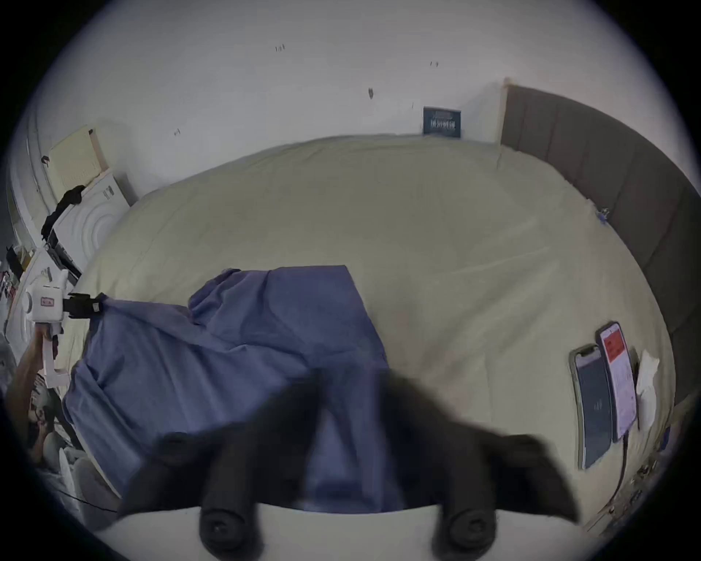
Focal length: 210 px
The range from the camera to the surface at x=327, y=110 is 0.662 m.
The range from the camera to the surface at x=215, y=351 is 0.194 m.
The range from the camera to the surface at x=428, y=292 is 0.202 m.
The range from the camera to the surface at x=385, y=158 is 0.449 m.
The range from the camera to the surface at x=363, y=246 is 0.251 m.
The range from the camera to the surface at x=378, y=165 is 0.417 m.
